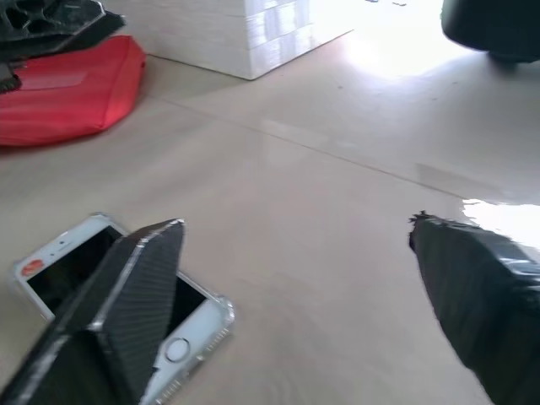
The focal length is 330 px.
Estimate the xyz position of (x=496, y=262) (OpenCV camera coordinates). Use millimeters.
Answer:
(46, 12, 65)

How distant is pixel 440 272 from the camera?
8.4 cm

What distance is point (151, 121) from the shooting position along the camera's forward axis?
316 millimetres

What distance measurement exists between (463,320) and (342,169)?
15.9 cm

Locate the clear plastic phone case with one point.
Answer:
(218, 316)

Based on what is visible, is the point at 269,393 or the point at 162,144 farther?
the point at 162,144

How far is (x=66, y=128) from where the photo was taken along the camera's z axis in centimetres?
28.6

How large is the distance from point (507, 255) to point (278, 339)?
0.098 metres

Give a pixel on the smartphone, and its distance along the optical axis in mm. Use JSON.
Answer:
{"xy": [72, 264], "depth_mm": 183}

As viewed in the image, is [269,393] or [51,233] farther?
[51,233]

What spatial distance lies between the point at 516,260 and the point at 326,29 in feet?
1.321

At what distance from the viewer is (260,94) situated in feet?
1.080

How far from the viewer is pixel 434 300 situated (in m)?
0.088

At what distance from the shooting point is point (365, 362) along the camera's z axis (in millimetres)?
127

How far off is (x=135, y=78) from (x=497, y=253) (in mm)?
392

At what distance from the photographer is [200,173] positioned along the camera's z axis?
0.789 ft

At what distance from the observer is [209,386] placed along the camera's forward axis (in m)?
0.132

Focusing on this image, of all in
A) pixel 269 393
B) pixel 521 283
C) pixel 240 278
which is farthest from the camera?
pixel 240 278

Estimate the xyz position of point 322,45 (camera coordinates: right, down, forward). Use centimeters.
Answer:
(7.0, -19.4, 40.9)
